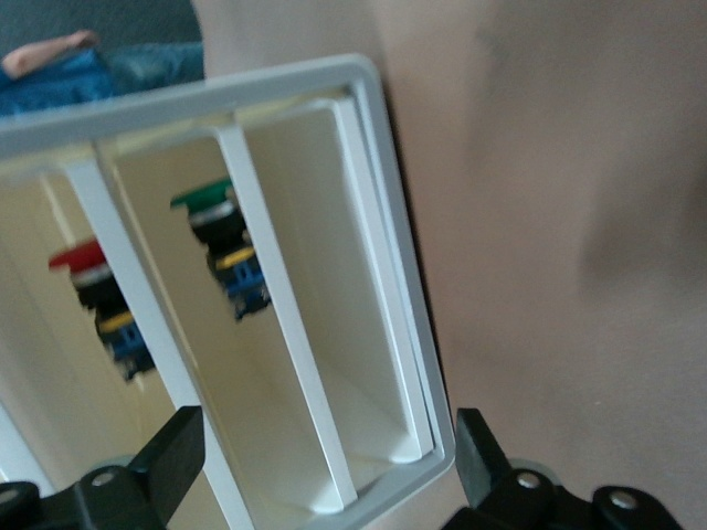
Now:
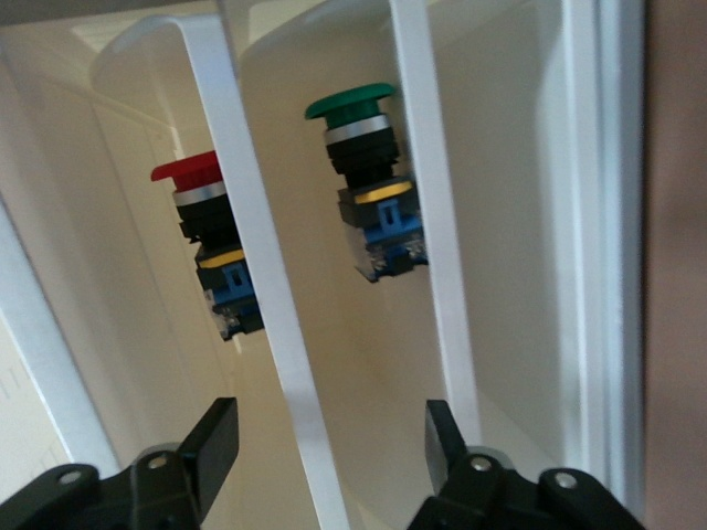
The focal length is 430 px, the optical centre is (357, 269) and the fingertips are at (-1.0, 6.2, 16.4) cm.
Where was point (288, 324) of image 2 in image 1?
[176, 363]
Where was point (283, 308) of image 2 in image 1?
[170, 352]
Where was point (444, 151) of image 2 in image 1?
[271, 229]
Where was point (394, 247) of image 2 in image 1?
[250, 292]
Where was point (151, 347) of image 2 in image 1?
[62, 397]
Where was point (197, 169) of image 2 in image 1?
[86, 256]
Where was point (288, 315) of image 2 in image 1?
[175, 356]
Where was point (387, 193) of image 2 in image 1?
[237, 257]
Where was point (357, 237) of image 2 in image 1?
[223, 289]
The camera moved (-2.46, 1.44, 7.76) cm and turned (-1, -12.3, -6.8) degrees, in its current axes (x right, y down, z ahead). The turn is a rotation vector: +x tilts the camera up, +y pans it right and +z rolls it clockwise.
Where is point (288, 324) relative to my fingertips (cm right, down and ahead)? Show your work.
In image 1: (176, 363)
Lens distortion: small, but there's too little parallax to triangulate reliably
Estimated depth ≈ 15.3 cm
Right of the camera = (x − centre x) × depth / focal length = (288 − 357) × 15.3 / 430 = -2.5 cm
Down from the camera = (y − centre y) × depth / focal length = (324 − 269) × 15.3 / 430 = 2.0 cm
Offset = (right, down, depth) − fingertips = (-2.5, 2.0, 15.3) − (-1.0, 6.2, 16.4) = (-1.5, -4.2, -1.1) cm
Would the fingertips close on that exact spot? no
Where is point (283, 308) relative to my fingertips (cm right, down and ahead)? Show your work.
In image 1: (170, 352)
Lens distortion: small, but there's too little parallax to triangulate reliably
Estimated depth ≈ 15.2 cm
Right of the camera = (x − centre x) × depth / focal length = (283 − 357) × 15.2 / 430 = -2.6 cm
Down from the camera = (y − centre y) × depth / focal length = (308 − 269) × 15.2 / 430 = 1.4 cm
Offset = (right, down, depth) − fingertips = (-2.6, 1.4, 15.2) − (-1.0, 6.2, 16.4) = (-1.6, -4.8, -1.2) cm
Would the fingertips close on that exact spot? no
